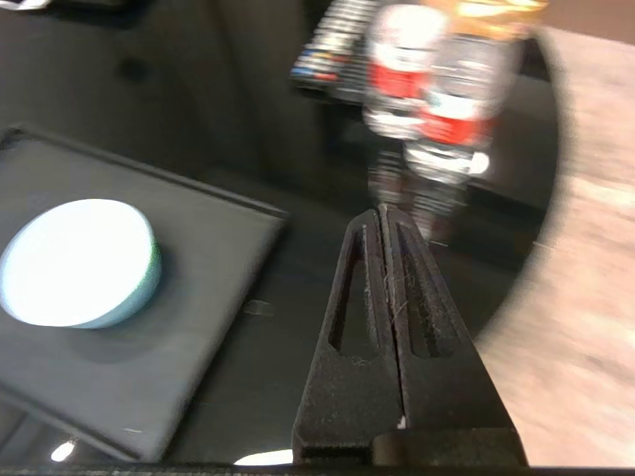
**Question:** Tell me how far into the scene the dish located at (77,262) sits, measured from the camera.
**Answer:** 41.1 centimetres

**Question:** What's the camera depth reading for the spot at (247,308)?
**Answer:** 39.9 centimetres

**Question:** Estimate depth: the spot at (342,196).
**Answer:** 45.2 centimetres

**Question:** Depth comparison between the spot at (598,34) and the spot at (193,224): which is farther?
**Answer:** The spot at (598,34)

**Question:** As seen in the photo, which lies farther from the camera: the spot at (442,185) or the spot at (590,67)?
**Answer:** The spot at (590,67)

